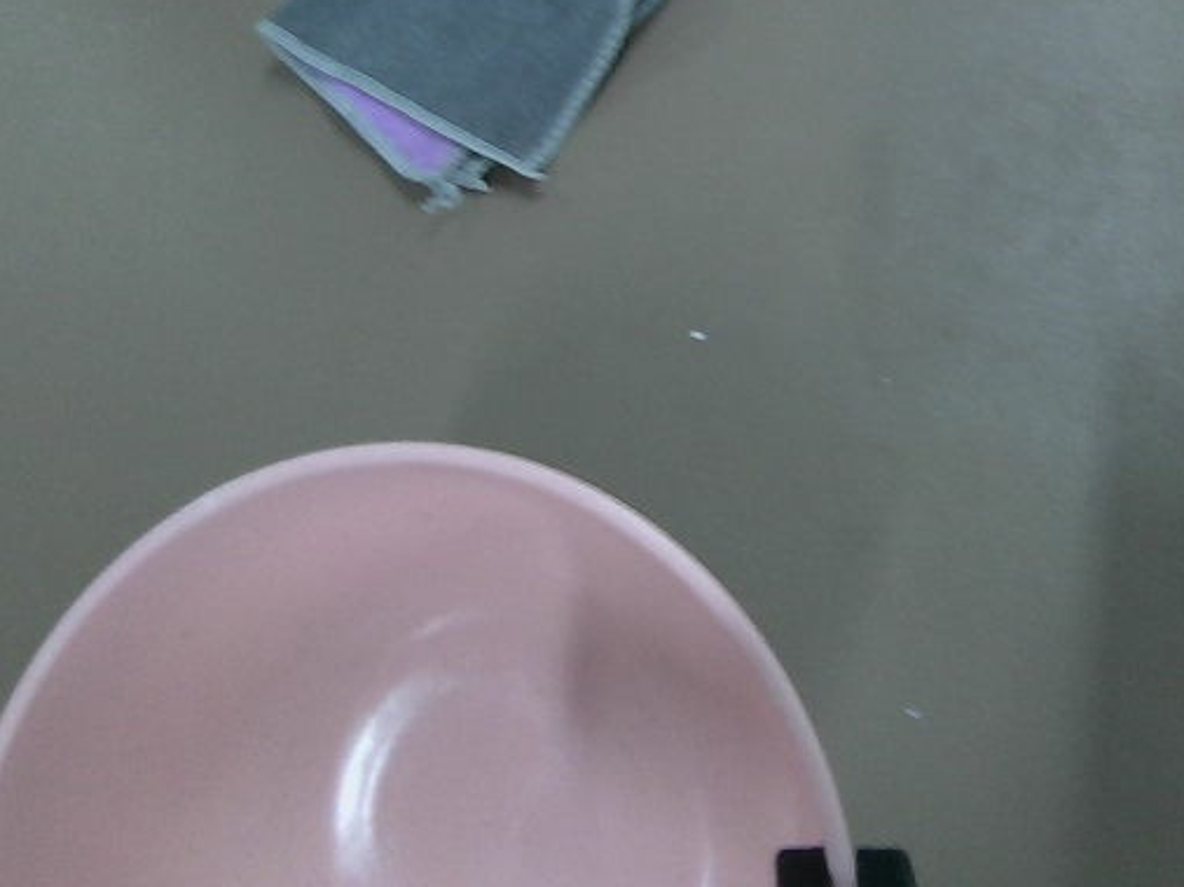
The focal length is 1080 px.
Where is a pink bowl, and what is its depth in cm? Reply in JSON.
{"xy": [384, 665], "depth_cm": 22.0}
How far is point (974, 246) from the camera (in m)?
0.346
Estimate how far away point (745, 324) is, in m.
0.349
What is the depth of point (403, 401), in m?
0.358
